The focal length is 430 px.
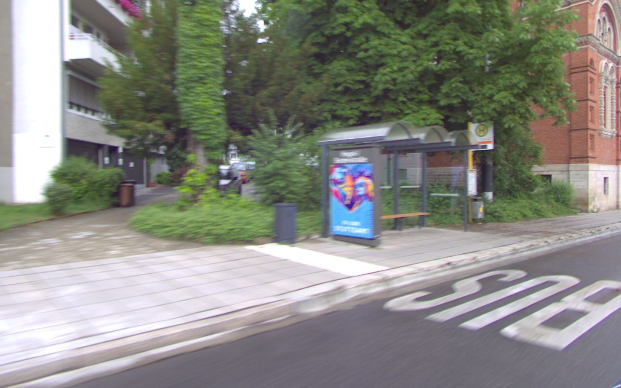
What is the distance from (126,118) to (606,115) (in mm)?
25601

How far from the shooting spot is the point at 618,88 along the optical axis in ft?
89.1

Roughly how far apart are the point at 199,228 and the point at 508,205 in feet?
42.9

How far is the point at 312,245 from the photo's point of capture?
9182mm

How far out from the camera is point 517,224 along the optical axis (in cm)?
1500

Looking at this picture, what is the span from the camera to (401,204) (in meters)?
14.3

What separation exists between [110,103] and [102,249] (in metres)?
6.51

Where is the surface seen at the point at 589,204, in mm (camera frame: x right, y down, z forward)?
(14478, 478, 23892)

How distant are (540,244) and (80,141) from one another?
19079 mm

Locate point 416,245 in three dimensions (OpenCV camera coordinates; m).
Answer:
(2.30, 1.08, 9.70)

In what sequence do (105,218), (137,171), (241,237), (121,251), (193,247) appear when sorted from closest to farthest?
(121,251), (193,247), (241,237), (105,218), (137,171)

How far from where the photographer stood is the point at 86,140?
65.9 feet

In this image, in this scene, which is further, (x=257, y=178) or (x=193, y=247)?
(x=257, y=178)

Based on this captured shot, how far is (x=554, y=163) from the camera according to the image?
25.0 m

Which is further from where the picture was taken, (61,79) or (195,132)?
(61,79)

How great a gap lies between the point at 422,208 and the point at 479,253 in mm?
5910

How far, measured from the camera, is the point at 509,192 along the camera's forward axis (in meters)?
20.5

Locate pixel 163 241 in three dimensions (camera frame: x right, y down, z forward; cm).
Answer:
(-315, 99, 898)

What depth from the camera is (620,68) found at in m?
28.0

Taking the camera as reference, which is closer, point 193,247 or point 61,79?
point 193,247

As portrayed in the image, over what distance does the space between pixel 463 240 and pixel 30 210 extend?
13.2 m

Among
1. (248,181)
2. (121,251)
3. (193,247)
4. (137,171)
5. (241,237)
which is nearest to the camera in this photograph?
(121,251)

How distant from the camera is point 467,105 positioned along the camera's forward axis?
16390 millimetres
